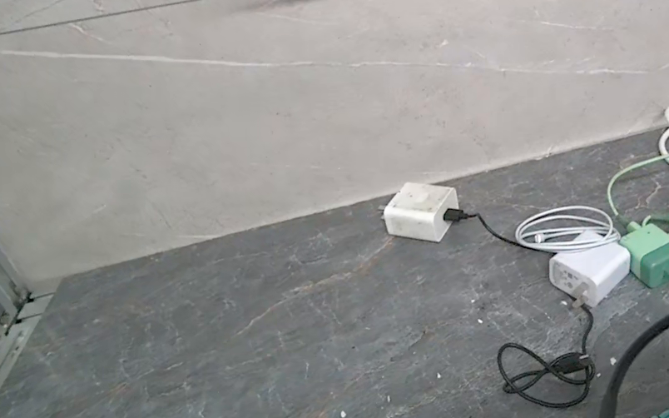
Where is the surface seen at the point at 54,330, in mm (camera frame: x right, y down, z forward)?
(-237, 102, 626)

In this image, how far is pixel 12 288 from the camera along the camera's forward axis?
726 mm

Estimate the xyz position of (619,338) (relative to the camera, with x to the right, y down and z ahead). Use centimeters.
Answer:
(21.9, 9.6, 39.5)

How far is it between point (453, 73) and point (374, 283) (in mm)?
237

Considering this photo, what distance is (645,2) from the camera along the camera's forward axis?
56.3 centimetres

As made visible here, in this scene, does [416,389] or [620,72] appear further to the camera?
[620,72]

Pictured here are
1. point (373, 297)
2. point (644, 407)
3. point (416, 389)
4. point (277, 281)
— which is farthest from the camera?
point (277, 281)

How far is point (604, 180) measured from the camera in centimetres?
55.3

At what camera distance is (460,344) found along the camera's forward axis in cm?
44.6

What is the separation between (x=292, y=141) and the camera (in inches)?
25.76

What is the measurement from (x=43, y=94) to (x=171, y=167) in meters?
0.121

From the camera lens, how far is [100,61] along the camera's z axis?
62.0 centimetres

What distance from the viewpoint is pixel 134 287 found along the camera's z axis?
0.646 metres

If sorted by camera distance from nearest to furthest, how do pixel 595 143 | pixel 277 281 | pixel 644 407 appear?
pixel 644 407 < pixel 277 281 < pixel 595 143

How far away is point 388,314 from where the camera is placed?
0.500 meters

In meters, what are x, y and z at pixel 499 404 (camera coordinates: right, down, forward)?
(0.118, 0.131, 0.390)

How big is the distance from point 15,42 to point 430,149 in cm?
39.1

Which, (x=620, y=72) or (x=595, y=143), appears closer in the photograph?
(x=620, y=72)

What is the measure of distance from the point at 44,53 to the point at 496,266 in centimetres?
45.2

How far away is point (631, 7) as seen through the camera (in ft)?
1.859

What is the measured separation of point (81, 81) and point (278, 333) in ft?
0.984

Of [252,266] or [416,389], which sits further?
[252,266]

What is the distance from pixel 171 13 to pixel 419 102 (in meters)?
0.248
